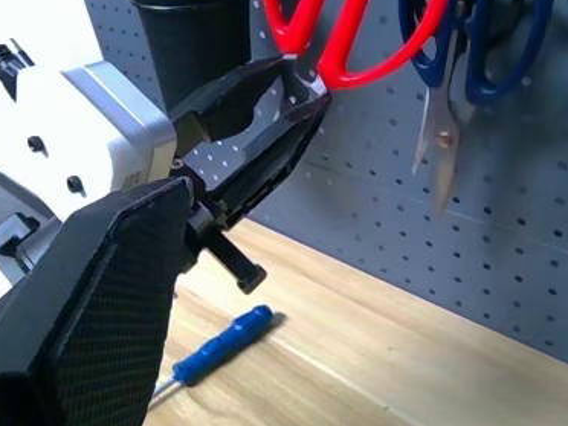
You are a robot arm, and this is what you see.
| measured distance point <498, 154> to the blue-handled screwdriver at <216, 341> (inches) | 9.9 |
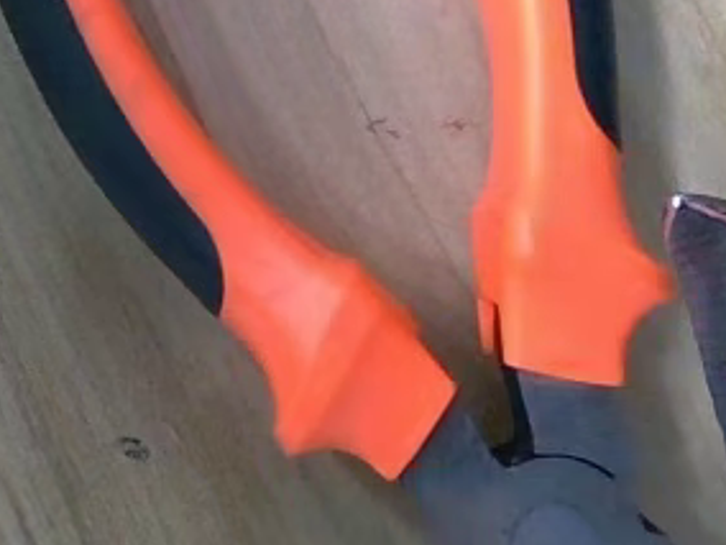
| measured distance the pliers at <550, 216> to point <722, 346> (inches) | 0.9 |
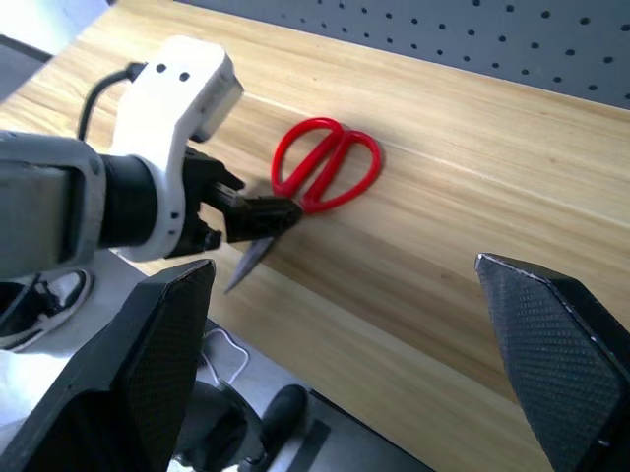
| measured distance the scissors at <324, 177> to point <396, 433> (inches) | 7.3 |
